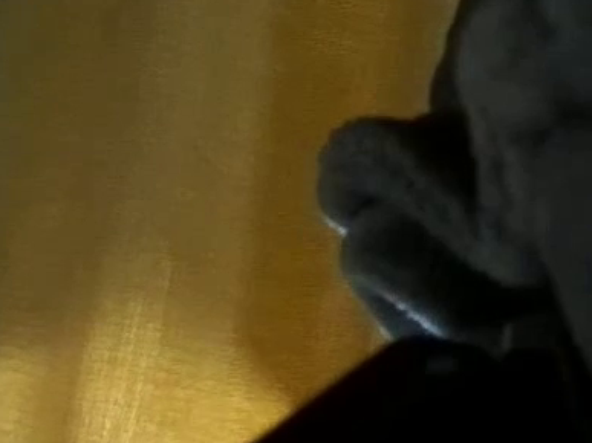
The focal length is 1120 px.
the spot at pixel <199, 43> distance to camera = 38.1 inches.
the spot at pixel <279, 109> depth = 37.5 inches.
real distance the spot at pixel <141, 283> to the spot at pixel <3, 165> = 6.1 inches.
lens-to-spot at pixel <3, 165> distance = 38.7 inches.
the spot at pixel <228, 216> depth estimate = 37.3 inches.
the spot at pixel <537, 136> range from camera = 3.8 inches.
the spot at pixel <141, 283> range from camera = 37.4 inches.
